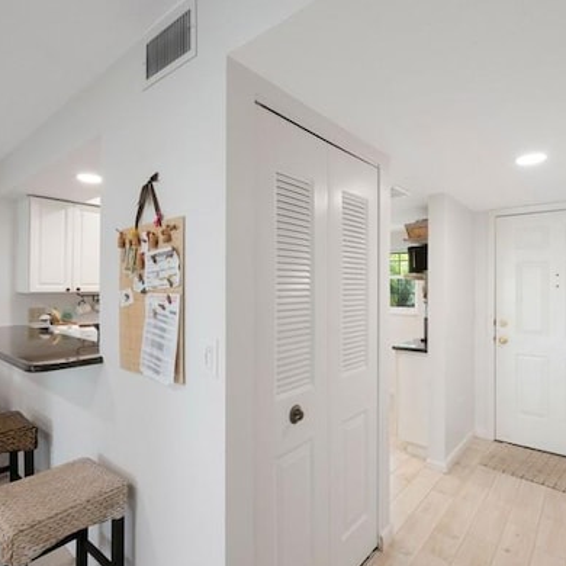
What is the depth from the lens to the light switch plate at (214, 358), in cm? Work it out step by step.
Edge pixels: (215, 338), (213, 378)
Physical size parallel to the image plane ≈ 13.0 cm
Size in the image = √((215 − 213)² + (378 − 338)²) = 40 px
Focal length ≈ 380 px
Distance = focal length × physical size / size in the image = 380 × 13.0 / 40 = 123.5 cm
